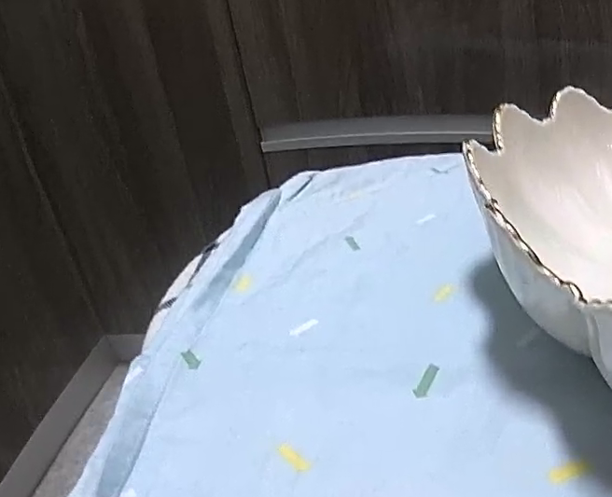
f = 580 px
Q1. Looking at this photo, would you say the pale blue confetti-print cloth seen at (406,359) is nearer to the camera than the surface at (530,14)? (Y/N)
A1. Y

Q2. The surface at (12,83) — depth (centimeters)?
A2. 78.0

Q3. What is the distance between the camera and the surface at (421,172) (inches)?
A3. 15.1

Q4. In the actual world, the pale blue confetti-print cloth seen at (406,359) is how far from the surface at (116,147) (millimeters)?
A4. 695

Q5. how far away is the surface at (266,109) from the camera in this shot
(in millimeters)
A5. 730

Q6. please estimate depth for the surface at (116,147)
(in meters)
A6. 0.806

